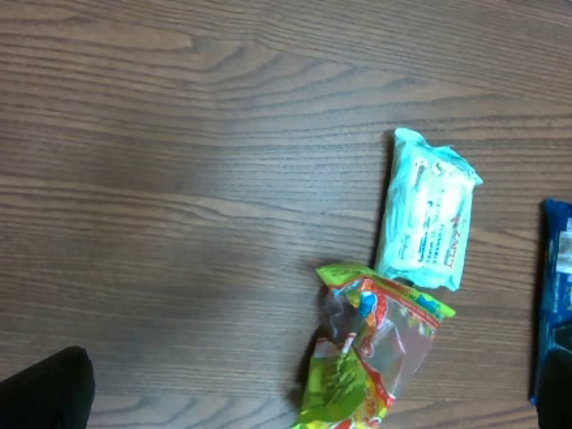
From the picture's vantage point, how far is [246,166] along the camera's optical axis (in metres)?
0.342

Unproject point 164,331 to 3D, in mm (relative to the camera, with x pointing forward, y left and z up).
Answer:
(338, 95, -93)

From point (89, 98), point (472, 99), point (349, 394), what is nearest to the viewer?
point (349, 394)

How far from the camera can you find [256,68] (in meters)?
0.340

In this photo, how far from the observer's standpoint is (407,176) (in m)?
0.333

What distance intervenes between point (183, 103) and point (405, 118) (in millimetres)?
184

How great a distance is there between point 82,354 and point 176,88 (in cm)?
27.1

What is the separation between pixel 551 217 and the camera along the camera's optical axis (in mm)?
371

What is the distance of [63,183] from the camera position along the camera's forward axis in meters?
0.323

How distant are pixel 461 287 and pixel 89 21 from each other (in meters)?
0.373

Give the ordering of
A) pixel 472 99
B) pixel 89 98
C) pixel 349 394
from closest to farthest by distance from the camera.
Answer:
pixel 349 394 → pixel 89 98 → pixel 472 99

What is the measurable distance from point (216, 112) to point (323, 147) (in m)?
0.090

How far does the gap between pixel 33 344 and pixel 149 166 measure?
0.525 feet

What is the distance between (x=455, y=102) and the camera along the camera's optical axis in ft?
1.198

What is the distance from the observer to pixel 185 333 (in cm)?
34.0

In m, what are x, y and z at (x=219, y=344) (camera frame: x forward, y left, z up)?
(0.344, 0.053, -0.106)

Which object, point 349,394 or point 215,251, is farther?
point 215,251

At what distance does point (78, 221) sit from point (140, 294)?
2.81 inches

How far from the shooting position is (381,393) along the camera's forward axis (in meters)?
0.298

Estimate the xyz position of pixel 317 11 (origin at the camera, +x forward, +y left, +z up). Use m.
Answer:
(0.345, -0.026, 0.165)

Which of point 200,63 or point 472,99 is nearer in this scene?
point 200,63

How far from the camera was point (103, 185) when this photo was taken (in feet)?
1.075
